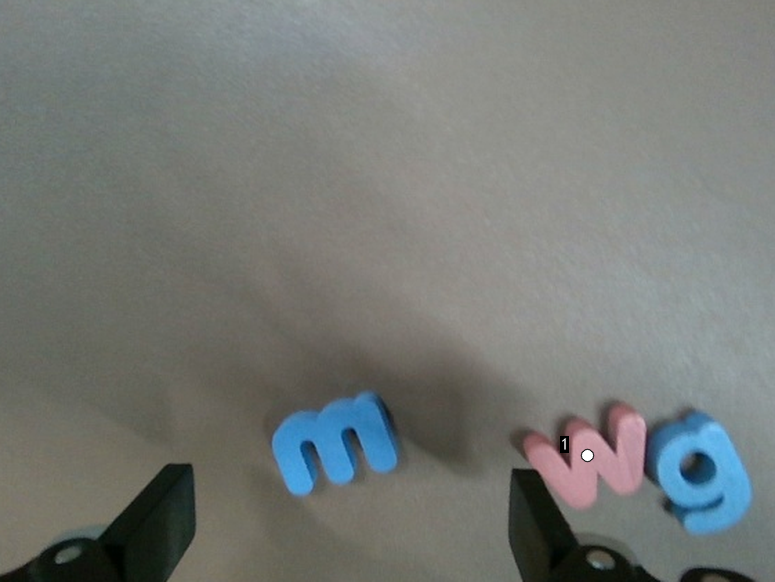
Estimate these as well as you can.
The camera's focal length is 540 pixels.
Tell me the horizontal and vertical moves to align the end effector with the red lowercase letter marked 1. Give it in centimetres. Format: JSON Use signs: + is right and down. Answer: {"right_cm": 7.0, "down_cm": -1.4}
